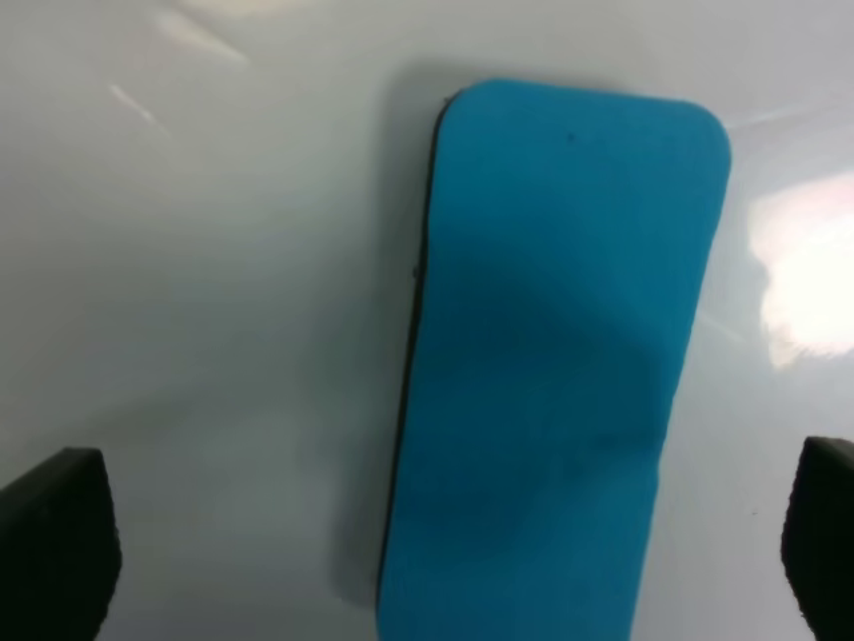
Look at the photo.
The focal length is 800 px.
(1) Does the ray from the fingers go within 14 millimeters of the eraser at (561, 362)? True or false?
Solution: False.
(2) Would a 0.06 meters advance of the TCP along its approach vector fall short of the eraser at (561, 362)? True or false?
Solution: False.
